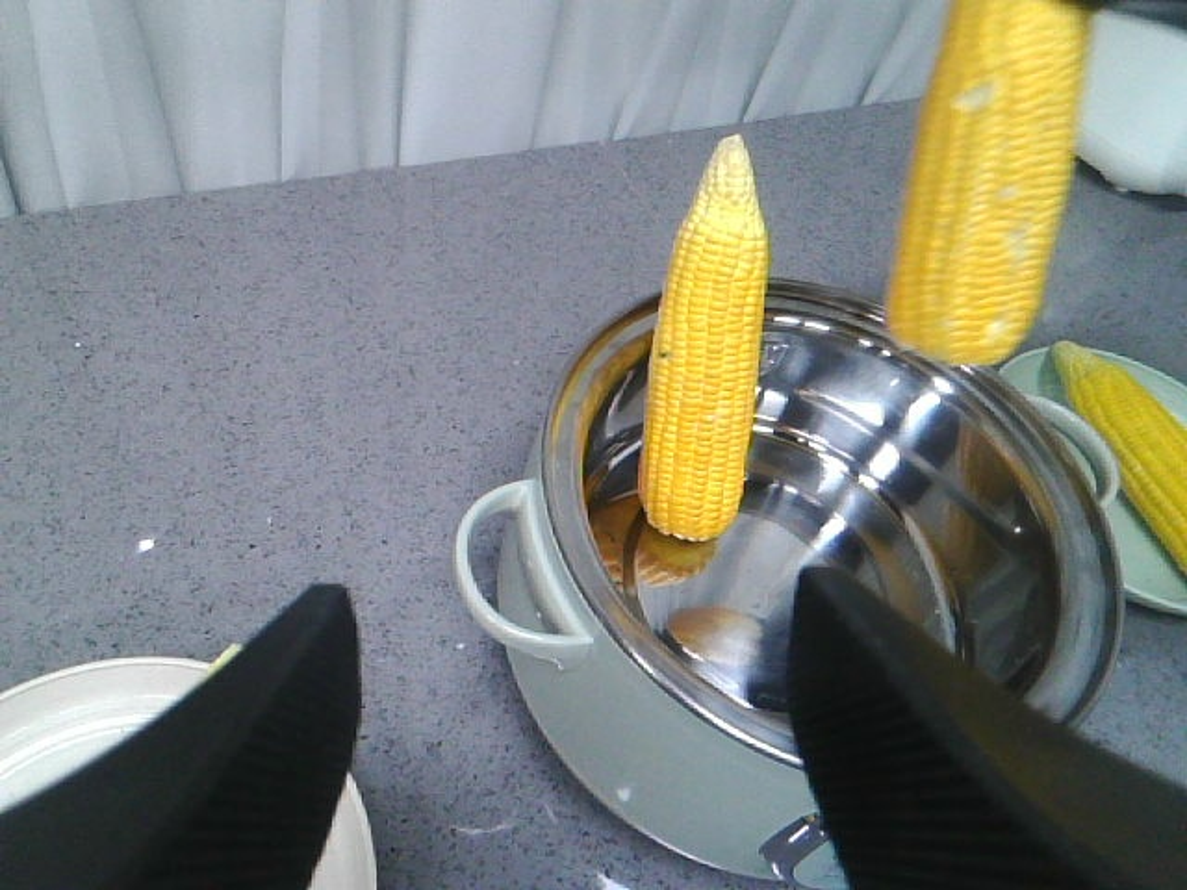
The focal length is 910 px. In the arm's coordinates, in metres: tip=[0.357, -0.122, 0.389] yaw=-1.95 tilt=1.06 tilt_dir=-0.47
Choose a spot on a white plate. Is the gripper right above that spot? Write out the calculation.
White plate: pixel (63, 718)
Going straight down, the gripper lands: below the picture
Error right in the picture ≈ -0.154 m
Error up in the picture ≈ 0.082 m
Picture right, in the arm's axes = (cos(yaw), sin(yaw)) = (cos(-1.95), sin(-1.95)) = (-0.370, -0.929)
Picture up, in the arm's axes = (-sin(yaw), cos(yaw)) = (0.929, -0.370)
Move = error right * picture right + error up * picture up = -0.154 * (-0.370, -0.929) + 0.082 * (0.929, -0.370) = (0.133, 0.113) m
Goal = tip + move = (0.357, -0.122) + (0.133, 0.113) = (0.490, -0.009) m
Length of the move = sqrt(0.133^2 + 0.113^2) = 0.175 m
Lined up (within 0.02 m)? 0.175 >= 0.02, so no
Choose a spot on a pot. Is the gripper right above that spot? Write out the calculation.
Pot: pixel (904, 471)
Going straight down, the gripper lands: below the picture
Error right in the picture ≈ 0.210 m
Error up in the picture ≈ 0.204 m
Picture right, in the arm's axes = (cos(yaw), sin(yaw)) = (cos(-1.95), sin(-1.95)) = (-0.370, -0.929)
Picture up, in the arm's axes = (-sin(yaw), cos(yaw)) = (0.929, -0.370)
Move = error right * picture right + error up * picture up = 0.210 * (-0.370, -0.929) + 0.204 * (0.929, -0.370) = (0.112, -0.271) m
Goal = tip + move = (0.357, -0.122) + (0.112, -0.271) = (0.469, -0.393) m
Length of the move = sqrt(0.112^2 + (-0.271)^2) = 0.293 m
Lined up (within 0.02 m)? 0.293 >= 0.02, so no
